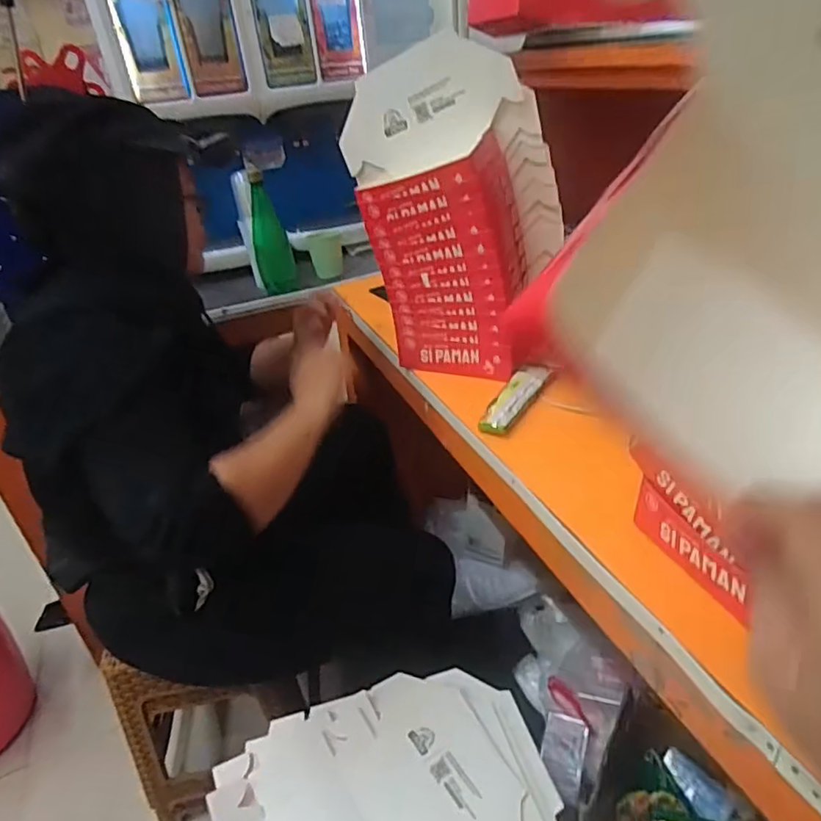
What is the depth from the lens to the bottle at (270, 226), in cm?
124.9
